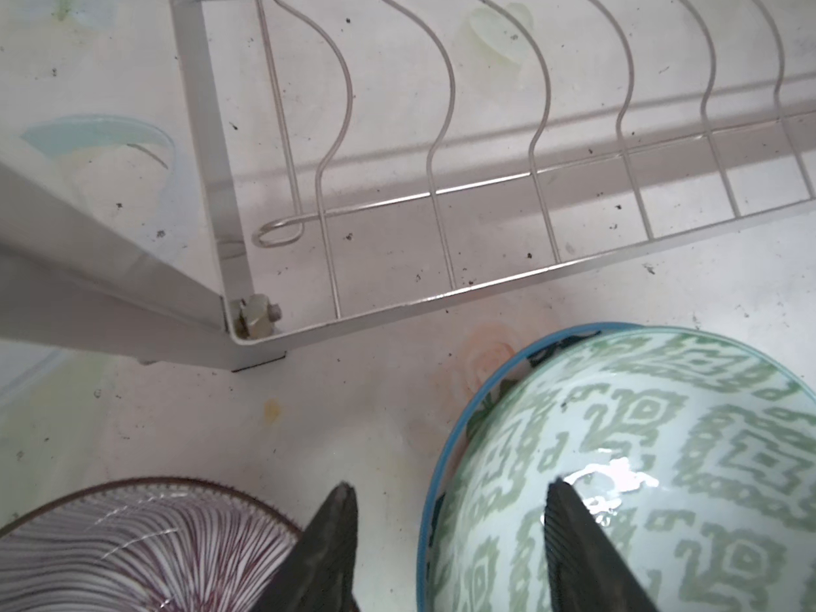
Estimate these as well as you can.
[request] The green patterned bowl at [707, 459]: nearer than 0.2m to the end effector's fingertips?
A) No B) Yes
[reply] B)
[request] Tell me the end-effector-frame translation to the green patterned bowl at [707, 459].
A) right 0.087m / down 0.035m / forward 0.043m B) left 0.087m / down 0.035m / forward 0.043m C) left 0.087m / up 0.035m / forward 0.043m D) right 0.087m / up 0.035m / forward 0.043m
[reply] A)
